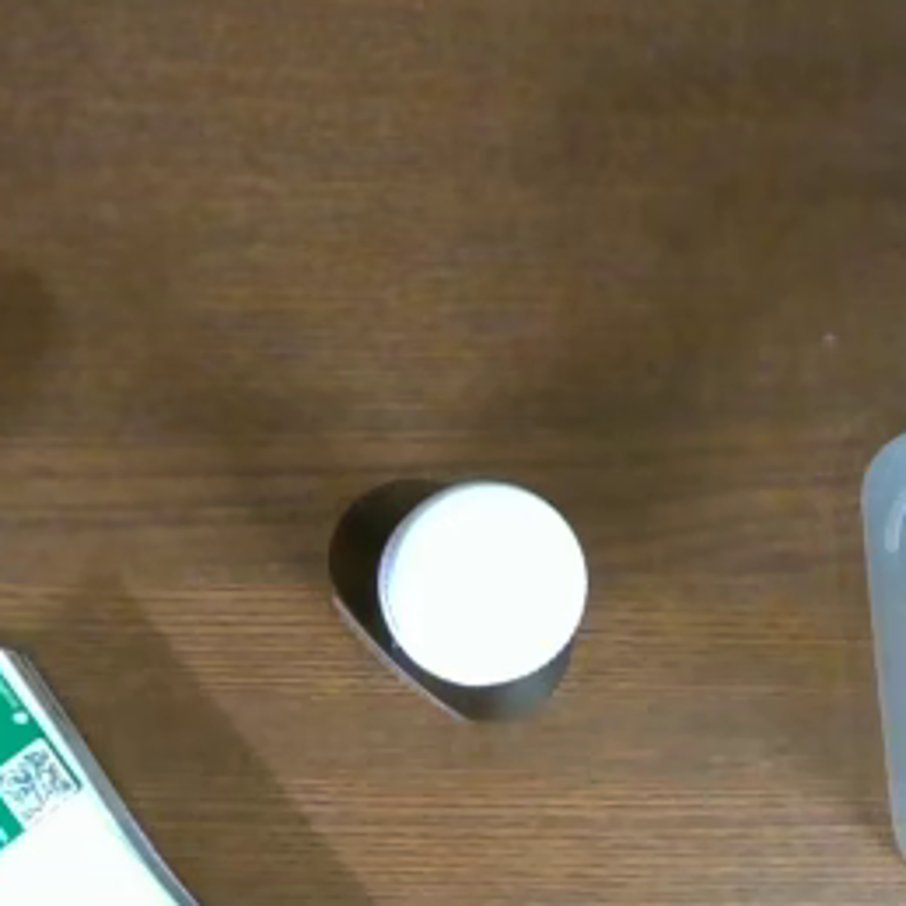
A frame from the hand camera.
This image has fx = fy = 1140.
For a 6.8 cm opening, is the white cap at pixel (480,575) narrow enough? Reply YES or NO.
YES
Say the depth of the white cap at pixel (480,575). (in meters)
0.163
